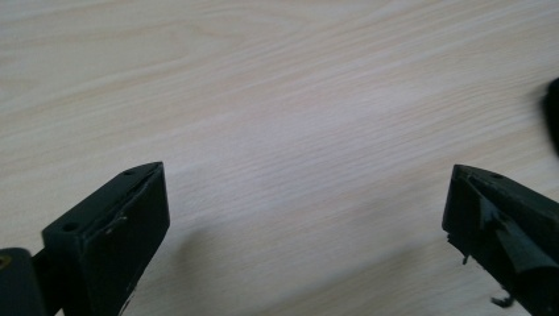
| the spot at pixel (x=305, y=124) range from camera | 13.5 cm. |
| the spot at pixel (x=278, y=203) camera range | 11.7 cm. |
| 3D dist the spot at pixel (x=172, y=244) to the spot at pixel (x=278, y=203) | 4.4 cm. |
